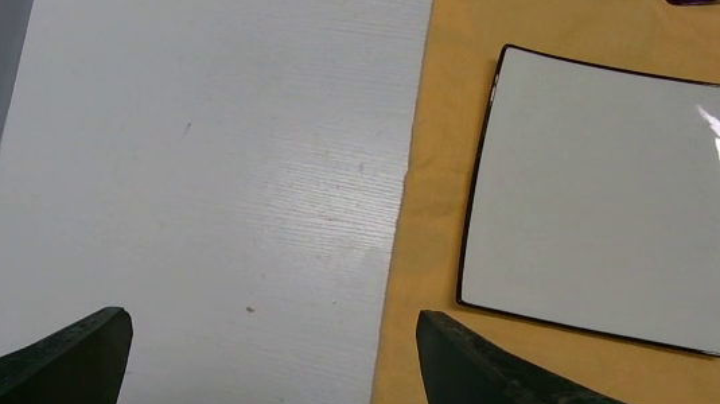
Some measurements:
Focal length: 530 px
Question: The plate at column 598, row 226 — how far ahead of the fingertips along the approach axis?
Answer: 21.0cm

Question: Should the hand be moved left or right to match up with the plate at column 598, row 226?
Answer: Right

